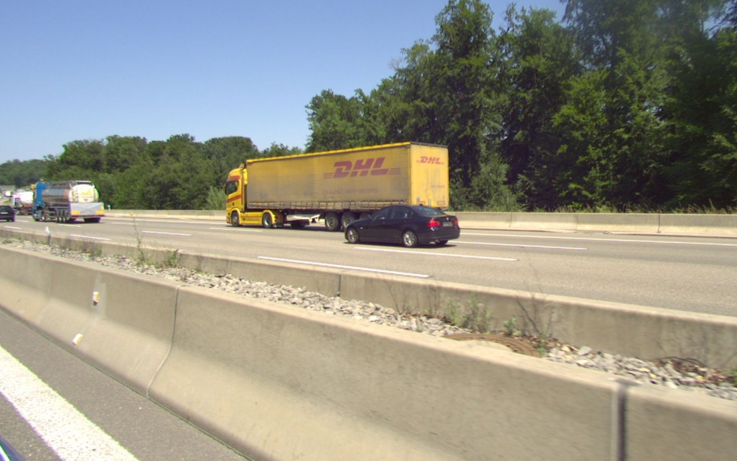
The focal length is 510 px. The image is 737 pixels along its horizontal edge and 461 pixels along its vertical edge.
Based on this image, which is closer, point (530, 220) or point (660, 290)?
point (660, 290)

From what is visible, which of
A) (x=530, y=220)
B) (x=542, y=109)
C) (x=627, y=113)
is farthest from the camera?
(x=542, y=109)

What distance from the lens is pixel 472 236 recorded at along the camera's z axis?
14724 mm

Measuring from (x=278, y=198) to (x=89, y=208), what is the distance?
21.4 meters

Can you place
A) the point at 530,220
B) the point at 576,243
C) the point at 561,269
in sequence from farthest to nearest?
the point at 530,220, the point at 576,243, the point at 561,269

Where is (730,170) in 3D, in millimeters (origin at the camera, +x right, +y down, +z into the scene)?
(27240, -4334, 36487)

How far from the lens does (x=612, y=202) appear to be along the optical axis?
4677 cm

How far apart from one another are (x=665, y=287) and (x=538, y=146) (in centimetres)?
5751

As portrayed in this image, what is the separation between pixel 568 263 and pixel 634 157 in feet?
136

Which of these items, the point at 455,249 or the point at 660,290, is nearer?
the point at 660,290

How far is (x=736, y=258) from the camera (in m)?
12.1

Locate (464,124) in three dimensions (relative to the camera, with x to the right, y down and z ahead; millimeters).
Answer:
(10767, -11485, 56030)

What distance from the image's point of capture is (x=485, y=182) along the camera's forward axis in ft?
72.7

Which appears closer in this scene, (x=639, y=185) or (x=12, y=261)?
(x=12, y=261)

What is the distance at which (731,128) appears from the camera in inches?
1356

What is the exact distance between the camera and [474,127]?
56.2 metres

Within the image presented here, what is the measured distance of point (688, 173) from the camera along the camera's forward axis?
38.6 meters

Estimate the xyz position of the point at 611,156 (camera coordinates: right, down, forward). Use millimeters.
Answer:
(23092, -6754, 46812)

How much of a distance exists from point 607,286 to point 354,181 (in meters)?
17.0

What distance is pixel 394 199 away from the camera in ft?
74.6

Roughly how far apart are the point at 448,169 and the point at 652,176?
112ft

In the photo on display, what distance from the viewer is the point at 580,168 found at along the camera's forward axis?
48431 millimetres

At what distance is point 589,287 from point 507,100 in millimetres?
61524
